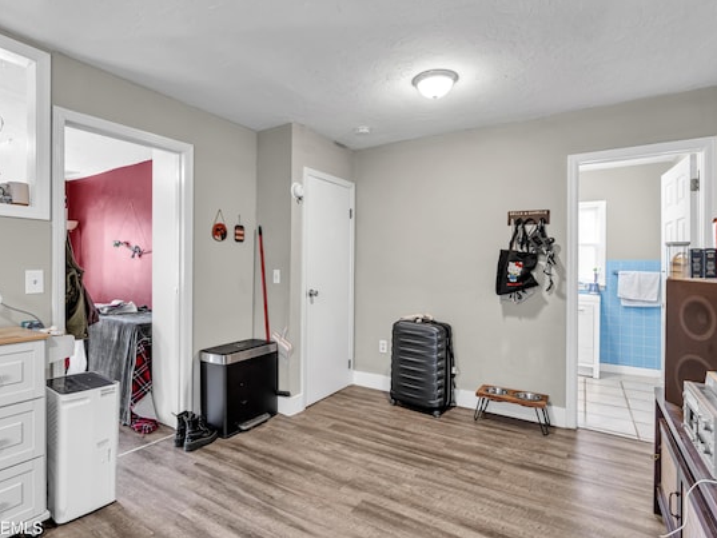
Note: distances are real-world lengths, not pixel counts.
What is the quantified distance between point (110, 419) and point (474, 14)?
2.78 metres

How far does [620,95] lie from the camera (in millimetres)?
2983

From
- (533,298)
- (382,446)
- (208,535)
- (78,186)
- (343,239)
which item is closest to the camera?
(208,535)

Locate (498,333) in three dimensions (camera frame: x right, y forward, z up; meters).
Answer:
(1.20, 3.59, -0.55)

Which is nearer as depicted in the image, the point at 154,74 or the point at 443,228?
the point at 154,74

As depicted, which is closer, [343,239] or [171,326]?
[171,326]

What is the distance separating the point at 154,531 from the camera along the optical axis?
1.92 metres

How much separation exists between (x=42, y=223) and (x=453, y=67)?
255cm

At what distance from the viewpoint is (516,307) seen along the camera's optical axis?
11.5 ft

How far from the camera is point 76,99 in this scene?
2.32 metres

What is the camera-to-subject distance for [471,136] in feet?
12.1

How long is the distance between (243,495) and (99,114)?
2433 millimetres

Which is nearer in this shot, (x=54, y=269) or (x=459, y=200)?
(x=54, y=269)

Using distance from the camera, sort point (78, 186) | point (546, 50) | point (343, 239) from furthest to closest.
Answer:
1. point (78, 186)
2. point (343, 239)
3. point (546, 50)

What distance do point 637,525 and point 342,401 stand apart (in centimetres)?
231

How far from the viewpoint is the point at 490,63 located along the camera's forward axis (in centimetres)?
248

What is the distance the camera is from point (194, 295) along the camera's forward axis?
9.99 feet

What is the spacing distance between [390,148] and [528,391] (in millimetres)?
2551

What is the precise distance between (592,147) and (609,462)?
2251 millimetres

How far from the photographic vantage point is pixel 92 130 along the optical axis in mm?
2441

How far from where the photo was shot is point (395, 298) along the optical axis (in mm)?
4093

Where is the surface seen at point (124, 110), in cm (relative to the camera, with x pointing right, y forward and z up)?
(-153, 258, 104)

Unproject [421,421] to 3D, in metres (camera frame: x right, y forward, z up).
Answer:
(0.51, 3.39, -1.25)
